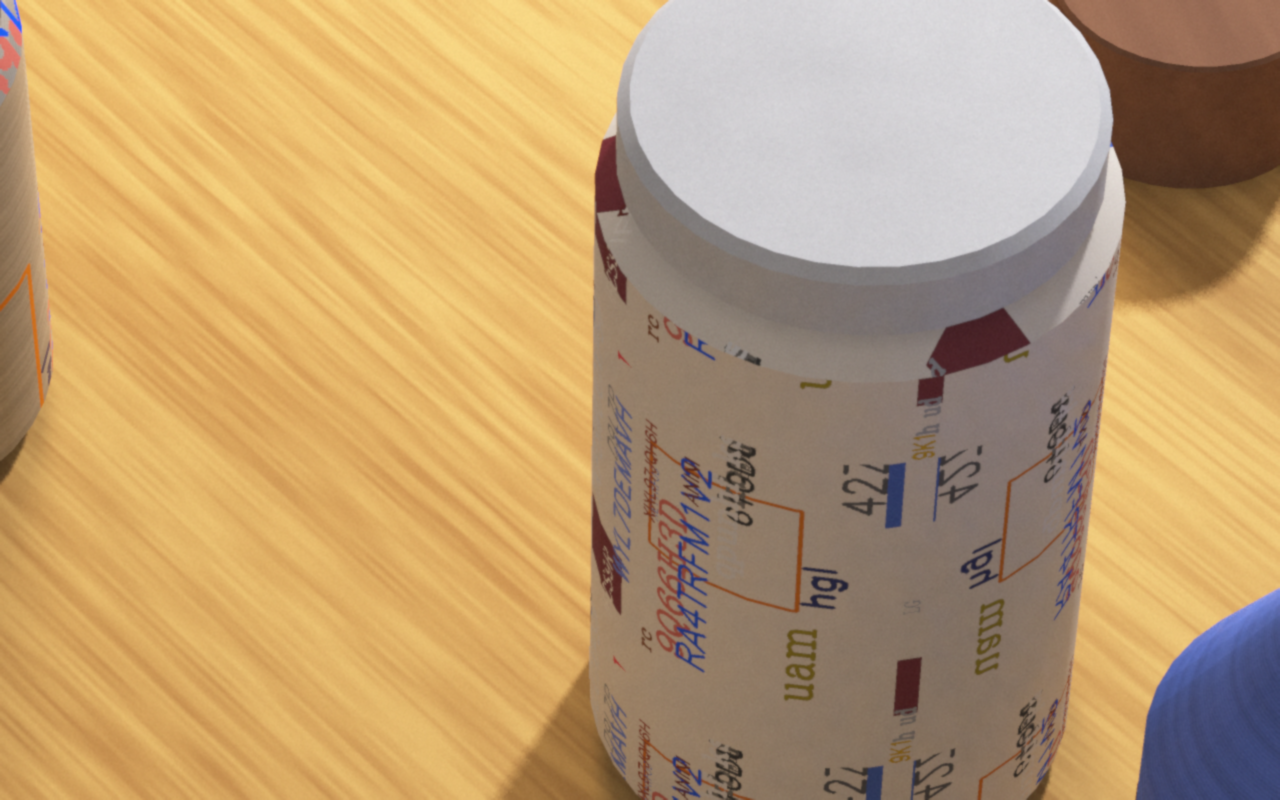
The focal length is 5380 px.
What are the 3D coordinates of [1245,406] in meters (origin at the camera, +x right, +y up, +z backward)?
(0.112, -0.001, -0.999)

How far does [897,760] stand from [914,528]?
0.192 feet

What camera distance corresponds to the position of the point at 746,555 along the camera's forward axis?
2.826ft

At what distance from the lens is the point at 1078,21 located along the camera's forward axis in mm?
1022

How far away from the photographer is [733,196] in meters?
0.825

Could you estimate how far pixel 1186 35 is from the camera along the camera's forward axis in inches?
40.14

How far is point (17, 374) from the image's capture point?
3.183 feet

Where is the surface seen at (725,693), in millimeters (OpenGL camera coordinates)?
(14, -48, -889)

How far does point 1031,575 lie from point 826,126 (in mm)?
90

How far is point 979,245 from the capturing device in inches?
32.22

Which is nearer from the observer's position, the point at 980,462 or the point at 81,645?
the point at 980,462

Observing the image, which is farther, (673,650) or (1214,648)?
(673,650)

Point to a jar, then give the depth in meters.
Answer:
(847, 396), 0.828 meters

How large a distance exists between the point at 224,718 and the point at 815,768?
114mm

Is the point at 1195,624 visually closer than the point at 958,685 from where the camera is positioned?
No

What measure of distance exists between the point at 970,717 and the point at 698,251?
113mm

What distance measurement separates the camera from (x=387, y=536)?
975 mm

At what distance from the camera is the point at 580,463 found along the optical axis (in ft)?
3.240
